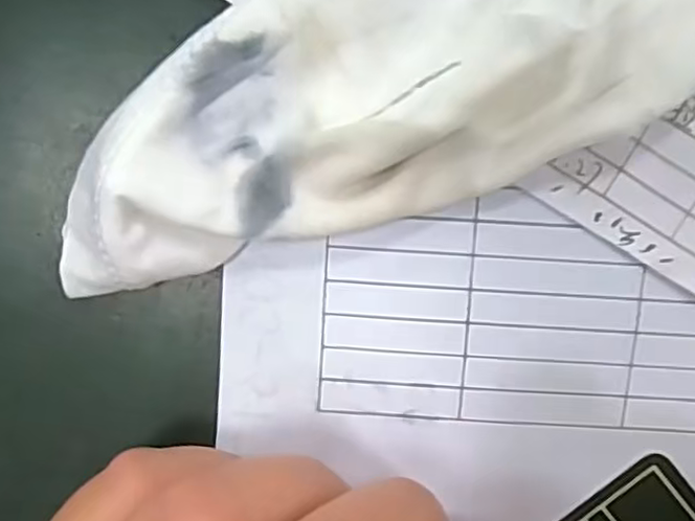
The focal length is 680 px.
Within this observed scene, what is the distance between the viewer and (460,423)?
5.71 inches

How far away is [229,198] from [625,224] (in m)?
0.079

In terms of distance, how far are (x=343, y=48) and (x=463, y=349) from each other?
0.064 m

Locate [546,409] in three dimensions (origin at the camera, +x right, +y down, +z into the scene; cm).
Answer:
(4.3, 3.3, 14.5)

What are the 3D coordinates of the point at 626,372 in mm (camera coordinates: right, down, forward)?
(59, 24, 144)

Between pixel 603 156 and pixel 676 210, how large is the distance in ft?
0.061

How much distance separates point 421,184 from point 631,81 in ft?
0.140

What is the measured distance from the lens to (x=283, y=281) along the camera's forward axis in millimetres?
143

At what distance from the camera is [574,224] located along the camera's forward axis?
14.0 centimetres

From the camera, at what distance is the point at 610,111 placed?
0.129 metres

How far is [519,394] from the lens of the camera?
0.475 ft

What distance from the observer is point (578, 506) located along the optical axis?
0.147 m

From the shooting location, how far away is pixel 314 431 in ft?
0.476

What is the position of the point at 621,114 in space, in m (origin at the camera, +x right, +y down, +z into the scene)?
(0.050, -0.026, 0.128)

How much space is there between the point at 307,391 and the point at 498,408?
4.1 cm

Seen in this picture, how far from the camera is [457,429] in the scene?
14.5 centimetres

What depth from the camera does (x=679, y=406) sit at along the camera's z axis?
5.68 inches

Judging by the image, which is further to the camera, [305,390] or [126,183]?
[305,390]

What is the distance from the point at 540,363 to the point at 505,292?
0.017 metres
